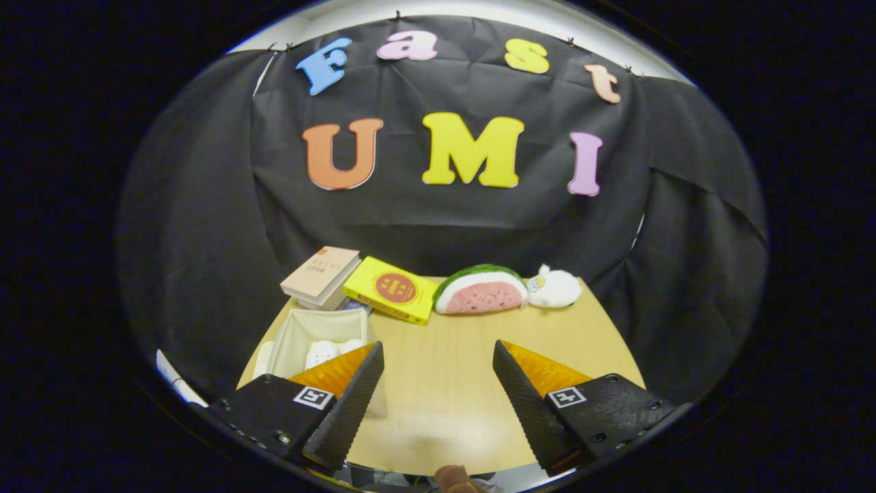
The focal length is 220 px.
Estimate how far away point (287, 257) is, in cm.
85.3
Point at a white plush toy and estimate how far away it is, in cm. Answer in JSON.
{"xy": [555, 286], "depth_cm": 61.6}
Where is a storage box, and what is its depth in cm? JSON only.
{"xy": [311, 326], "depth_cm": 43.8}
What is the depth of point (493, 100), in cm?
60.5
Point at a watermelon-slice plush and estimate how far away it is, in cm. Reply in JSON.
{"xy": [484, 288], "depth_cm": 60.3}
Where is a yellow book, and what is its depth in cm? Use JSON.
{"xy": [384, 286], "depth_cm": 61.8}
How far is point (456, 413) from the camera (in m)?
0.333
